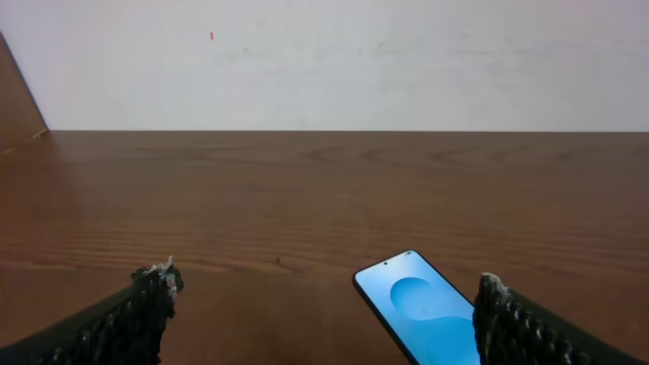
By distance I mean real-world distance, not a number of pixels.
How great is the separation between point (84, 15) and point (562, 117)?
2.774 ft

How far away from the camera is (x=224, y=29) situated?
21.13 inches

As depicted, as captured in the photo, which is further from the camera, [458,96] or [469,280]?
[458,96]

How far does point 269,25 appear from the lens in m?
0.53

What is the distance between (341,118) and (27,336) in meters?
0.50

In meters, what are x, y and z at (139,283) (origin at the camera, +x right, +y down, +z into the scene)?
(-0.049, 0.026, 0.085)

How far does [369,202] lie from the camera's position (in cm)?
42.2

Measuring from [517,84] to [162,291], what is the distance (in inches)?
25.21

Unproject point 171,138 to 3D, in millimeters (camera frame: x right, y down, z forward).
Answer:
(-285, -82, 603)

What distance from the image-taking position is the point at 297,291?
305 millimetres

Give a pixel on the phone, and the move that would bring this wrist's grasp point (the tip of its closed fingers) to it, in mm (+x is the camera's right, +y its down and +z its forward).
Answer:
[426, 310], offset (84, 73, 178)

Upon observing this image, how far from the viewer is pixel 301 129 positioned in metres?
0.62

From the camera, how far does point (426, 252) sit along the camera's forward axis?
0.34 m

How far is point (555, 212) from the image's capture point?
39.7cm

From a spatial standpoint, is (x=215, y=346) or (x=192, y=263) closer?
(x=215, y=346)

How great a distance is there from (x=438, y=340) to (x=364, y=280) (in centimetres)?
7.9

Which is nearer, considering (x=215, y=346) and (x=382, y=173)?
(x=215, y=346)

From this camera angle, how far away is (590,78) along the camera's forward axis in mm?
561
